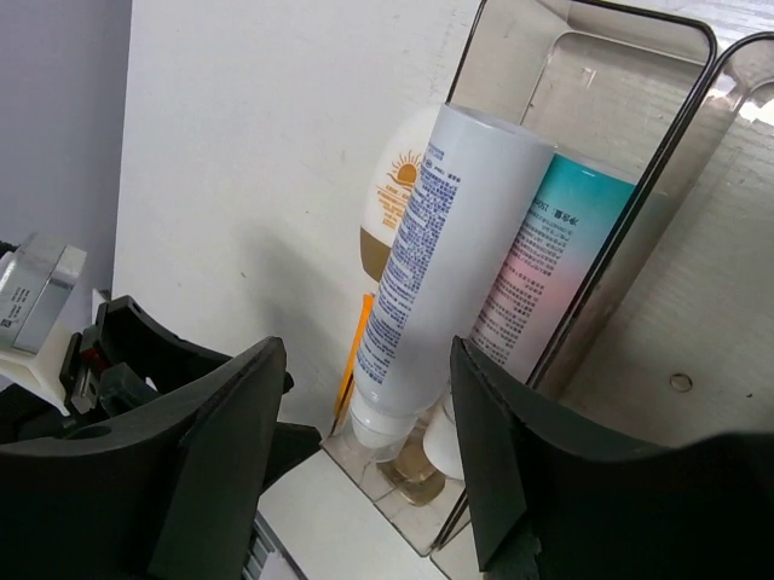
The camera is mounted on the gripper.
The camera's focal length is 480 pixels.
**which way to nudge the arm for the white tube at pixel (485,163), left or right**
Pretty sure it's right.

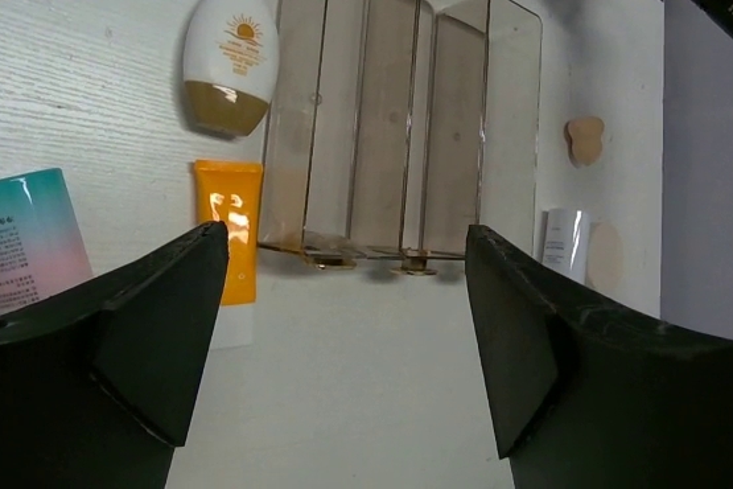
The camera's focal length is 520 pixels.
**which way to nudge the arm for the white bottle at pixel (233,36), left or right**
Pretty sure it's left.

